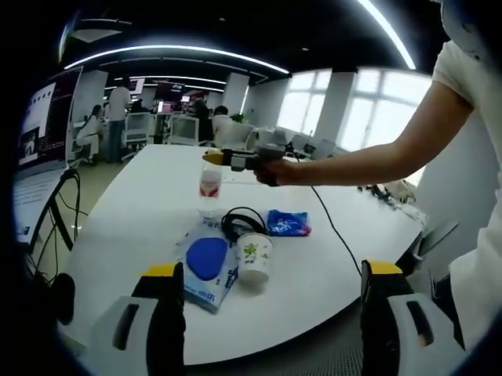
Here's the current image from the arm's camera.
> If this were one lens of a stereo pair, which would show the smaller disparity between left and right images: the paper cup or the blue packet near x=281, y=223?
The blue packet
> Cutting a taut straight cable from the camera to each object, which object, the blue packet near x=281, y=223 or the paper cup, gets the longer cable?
The blue packet
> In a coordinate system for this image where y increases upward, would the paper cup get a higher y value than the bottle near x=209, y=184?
No
